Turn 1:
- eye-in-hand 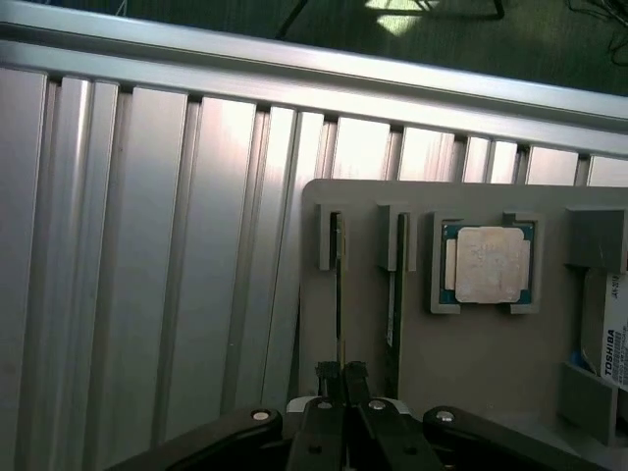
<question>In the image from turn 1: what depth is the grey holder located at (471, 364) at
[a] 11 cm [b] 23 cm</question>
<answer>[b] 23 cm</answer>
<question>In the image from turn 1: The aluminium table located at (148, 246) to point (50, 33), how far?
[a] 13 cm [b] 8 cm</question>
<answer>[a] 13 cm</answer>
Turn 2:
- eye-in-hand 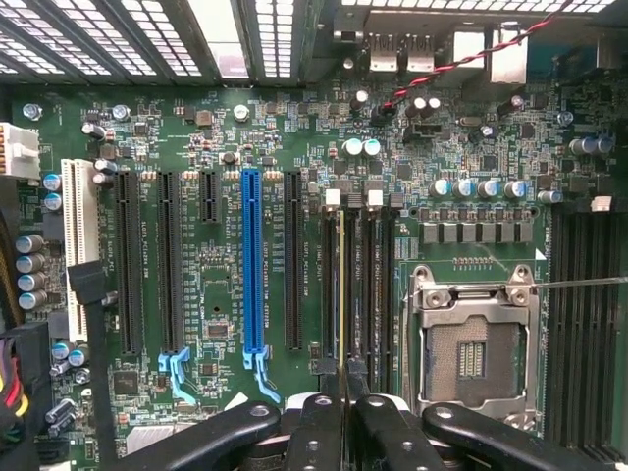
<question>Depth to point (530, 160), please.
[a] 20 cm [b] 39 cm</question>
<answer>[a] 20 cm</answer>
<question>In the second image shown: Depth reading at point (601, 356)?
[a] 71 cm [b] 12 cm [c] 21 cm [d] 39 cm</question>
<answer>[c] 21 cm</answer>
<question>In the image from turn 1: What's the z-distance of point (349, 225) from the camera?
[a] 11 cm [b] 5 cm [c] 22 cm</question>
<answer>[c] 22 cm</answer>
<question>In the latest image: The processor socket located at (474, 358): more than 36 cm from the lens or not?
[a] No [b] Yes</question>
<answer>[a] No</answer>
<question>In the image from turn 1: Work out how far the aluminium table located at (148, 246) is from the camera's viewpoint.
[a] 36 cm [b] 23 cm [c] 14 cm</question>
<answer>[b] 23 cm</answer>
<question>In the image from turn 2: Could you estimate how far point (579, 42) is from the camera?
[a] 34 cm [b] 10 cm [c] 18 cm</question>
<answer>[c] 18 cm</answer>
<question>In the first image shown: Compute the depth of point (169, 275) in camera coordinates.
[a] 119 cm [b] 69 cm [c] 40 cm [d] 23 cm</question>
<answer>[d] 23 cm</answer>
